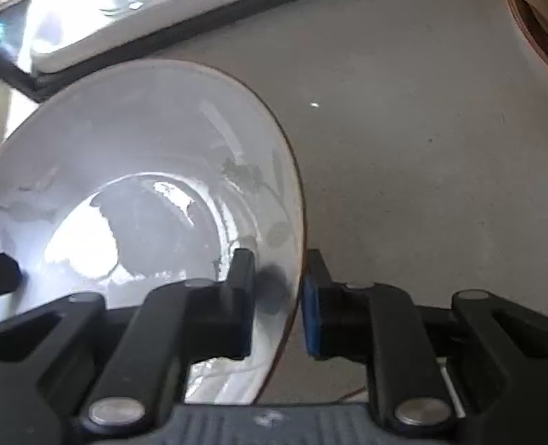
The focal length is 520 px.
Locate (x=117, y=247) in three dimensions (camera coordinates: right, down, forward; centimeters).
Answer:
(-6.4, 1.2, 20.8)

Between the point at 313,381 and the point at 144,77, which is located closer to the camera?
the point at 144,77

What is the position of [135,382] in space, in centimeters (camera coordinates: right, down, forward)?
(-1.8, 2.2, 6.5)

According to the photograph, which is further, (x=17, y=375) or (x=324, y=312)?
(x=324, y=312)

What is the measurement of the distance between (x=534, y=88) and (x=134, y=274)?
0.194 metres

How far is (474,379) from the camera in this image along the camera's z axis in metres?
0.076

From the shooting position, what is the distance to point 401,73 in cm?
23.8

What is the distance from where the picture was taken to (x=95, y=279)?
208 mm

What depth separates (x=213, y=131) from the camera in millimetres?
185

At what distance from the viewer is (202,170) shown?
0.193 meters

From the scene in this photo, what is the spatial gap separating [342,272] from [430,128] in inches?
2.99

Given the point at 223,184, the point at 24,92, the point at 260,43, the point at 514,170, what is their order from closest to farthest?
the point at 223,184 < the point at 514,170 < the point at 260,43 < the point at 24,92

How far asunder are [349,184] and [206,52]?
0.387ft

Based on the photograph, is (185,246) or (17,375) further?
(185,246)

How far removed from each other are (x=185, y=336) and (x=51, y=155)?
161 millimetres

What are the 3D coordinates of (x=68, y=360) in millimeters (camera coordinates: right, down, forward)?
(-31, 22, 73)

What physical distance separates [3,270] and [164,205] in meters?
0.078

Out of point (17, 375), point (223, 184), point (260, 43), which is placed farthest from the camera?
point (260, 43)

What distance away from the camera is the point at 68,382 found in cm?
7.1

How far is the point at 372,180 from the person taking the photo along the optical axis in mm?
229

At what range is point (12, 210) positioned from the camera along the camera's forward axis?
0.710 feet

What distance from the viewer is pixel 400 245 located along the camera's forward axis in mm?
218

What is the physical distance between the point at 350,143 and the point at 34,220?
5.91 inches
